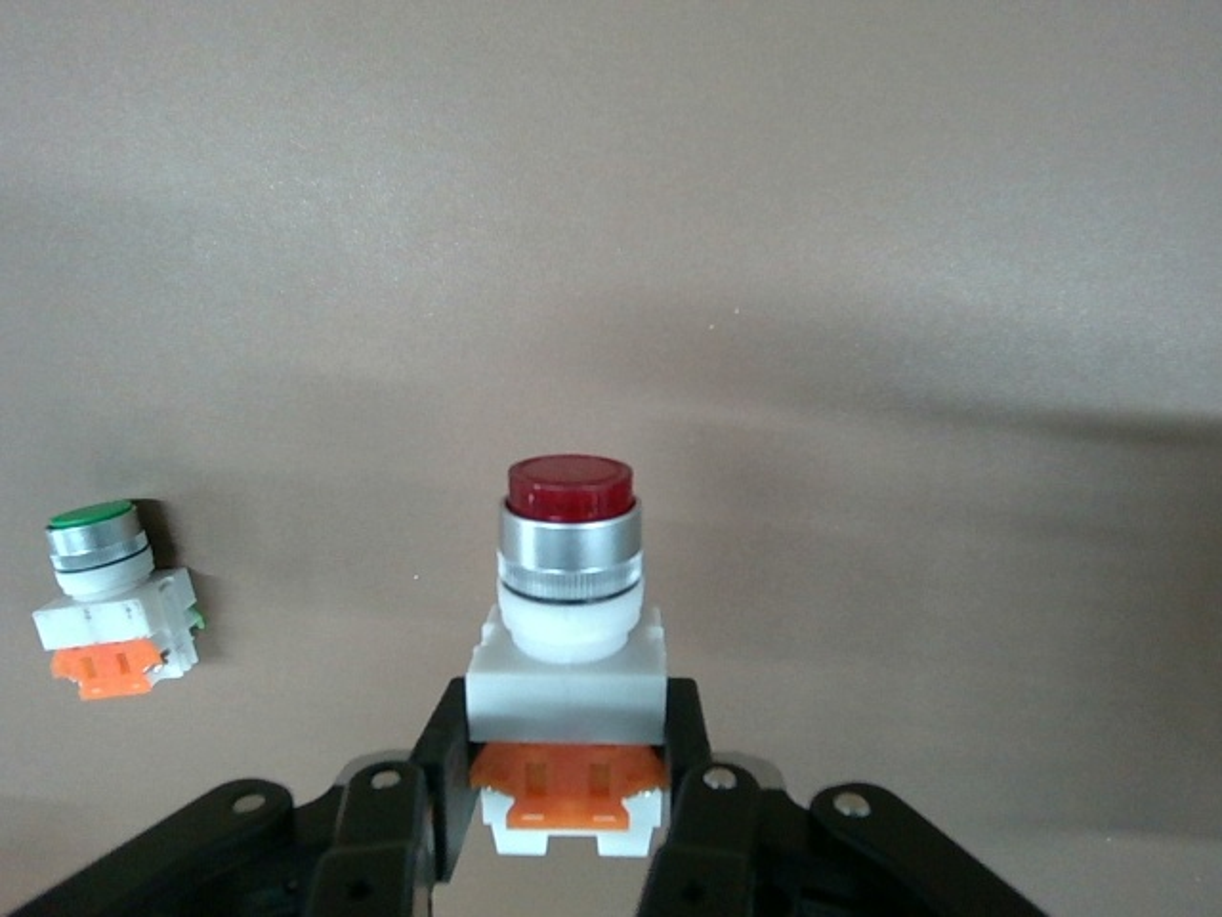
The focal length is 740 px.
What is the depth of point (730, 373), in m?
0.253
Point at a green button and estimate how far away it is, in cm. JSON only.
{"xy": [96, 514], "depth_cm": 24.6}
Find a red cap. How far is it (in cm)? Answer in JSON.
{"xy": [554, 488], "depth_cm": 13.1}
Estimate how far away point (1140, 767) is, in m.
0.295
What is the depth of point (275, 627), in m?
0.273
